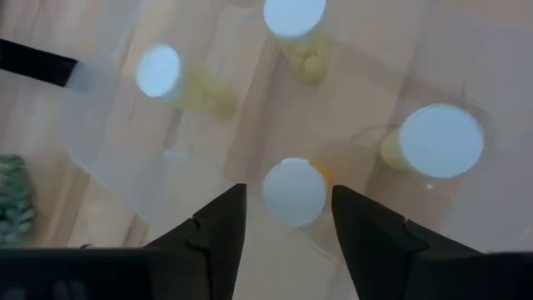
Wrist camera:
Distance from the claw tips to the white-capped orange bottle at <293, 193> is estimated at 0.1 inches.
